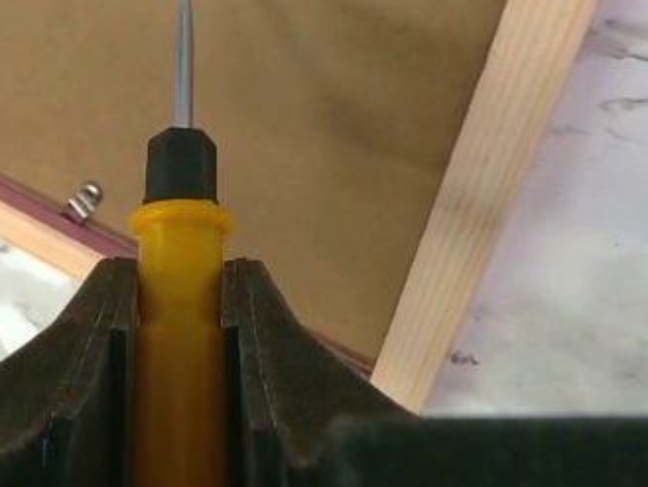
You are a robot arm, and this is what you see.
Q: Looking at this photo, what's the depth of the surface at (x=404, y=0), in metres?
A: 0.165 metres
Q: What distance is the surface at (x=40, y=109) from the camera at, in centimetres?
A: 22.4 centimetres
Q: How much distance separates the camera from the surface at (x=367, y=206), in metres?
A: 0.192 metres
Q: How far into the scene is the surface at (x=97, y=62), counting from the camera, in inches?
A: 8.1 inches
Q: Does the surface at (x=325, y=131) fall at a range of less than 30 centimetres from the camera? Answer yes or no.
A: yes
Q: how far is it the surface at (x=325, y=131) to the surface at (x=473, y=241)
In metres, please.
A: 0.043 metres
